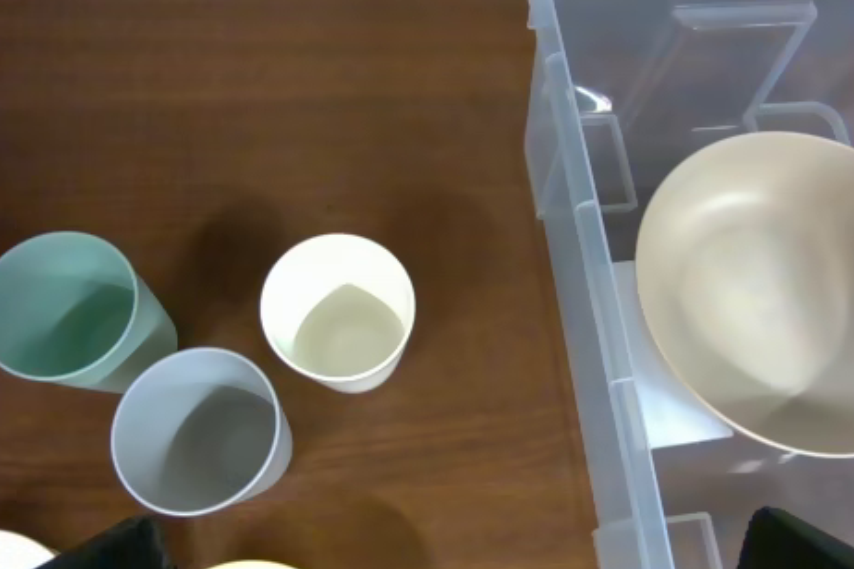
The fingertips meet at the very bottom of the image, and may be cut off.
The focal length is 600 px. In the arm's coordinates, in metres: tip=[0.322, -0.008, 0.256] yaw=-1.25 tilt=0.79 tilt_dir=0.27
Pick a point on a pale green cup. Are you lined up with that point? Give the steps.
Pale green cup: at (73, 322)
Going straight down, the gripper lands at: (436, 538)
Offset right in the picture ≈ -0.216 m
Offset up in the picture ≈ 0.117 m
Picture right, in the arm's axes = (cos(yaw), sin(yaw)) = (cos(-1.25), sin(-1.25)) = (0.315, -0.949)
Picture up, in the arm's axes = (-sin(yaw), cos(yaw)) = (0.949, 0.315)
Move = offset right × picture right + offset up × picture up = -0.216 × (0.315, -0.949) + 0.117 × (0.949, 0.315) = (0.043, 0.242) m
New position = tip + move = (0.322, -0.008) + (0.043, 0.242) = (0.365, 0.234) m
Distance to move = √(0.043² + 0.242²) = 0.246 m
Lined up (within 0.02 m)? 0.246 ≥ 0.02, so no
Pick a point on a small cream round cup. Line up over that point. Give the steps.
Small cream round cup: at (339, 259)
Going straight down, the gripper lands at: (436, 538)
Offset right in the picture ≈ -0.058 m
Offset up in the picture ≈ 0.144 m
Picture right, in the arm's axes = (cos(yaw), sin(yaw)) = (cos(-1.25), sin(-1.25)) = (0.315, -0.949)
Picture up, in the arm's axes = (-sin(yaw), cos(yaw)) = (0.949, 0.315)
Move = offset right × picture right + offset up × picture up = -0.058 × (0.315, -0.949) + 0.144 × (0.949, 0.315) = (0.118, 0.100) m
New position = tip + move = (0.322, -0.008) + (0.118, 0.100) = (0.440, 0.092) m
Distance to move = √(0.118² + 0.100²) = 0.155 m
Lined up before moving (within 0.02 m)? 0.155 ≥ 0.02, so no
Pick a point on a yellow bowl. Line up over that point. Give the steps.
Yellow bowl: at (812, 309)
Going straight down, the gripper lands at: (436, 538)
Offset right in the picture ≈ 0.236 m
Offset up in the picture ≈ 0.141 m
Picture right, in the arm's axes = (cos(yaw), sin(yaw)) = (cos(-1.25), sin(-1.25)) = (0.315, -0.949)
Picture up, in the arm's axes = (-sin(yaw), cos(yaw)) = (0.949, 0.315)
Move = offset right × picture right + offset up × picture up = 0.236 × (0.315, -0.949) + 0.141 × (0.949, 0.315) = (0.208, -0.180) m
New position = tip + move = (0.322, -0.008) + (0.208, -0.180) = (0.530, -0.188) m
Distance to move = √(0.208² + (-0.180)²) = 0.275 m
Lined up before moving (within 0.02 m)? 0.275 ≥ 0.02, so no
